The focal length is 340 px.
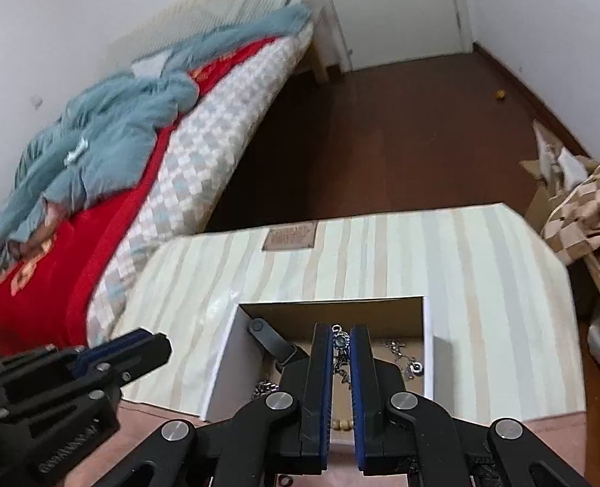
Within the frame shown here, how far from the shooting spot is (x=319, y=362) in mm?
93

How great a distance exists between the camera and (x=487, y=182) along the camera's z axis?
1.020 m

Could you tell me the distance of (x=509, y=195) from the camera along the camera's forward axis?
953 mm

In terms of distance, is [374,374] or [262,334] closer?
[374,374]

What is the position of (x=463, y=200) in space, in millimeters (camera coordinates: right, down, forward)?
(531, -144, 1010)

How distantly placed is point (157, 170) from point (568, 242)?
34.25 inches

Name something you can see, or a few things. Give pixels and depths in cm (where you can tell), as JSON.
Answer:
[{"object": "small dark ring", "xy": [286, 480]}, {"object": "silver chain bracelet", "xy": [339, 355]}, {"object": "open white cardboard box", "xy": [225, 368], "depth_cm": 28.5}]

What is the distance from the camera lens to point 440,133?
129.7cm

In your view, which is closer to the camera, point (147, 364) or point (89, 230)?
point (147, 364)

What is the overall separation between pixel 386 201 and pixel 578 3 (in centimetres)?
97.6

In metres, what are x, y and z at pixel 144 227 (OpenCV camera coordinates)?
(-0.297, -0.030, 0.596)

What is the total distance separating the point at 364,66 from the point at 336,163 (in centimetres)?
117.9

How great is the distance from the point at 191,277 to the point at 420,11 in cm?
216.7

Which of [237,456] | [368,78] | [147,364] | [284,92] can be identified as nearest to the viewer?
[237,456]

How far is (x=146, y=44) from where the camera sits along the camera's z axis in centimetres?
197.1

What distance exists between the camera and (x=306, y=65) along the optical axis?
2124 millimetres

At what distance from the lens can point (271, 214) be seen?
1287 millimetres

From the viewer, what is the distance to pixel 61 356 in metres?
0.157
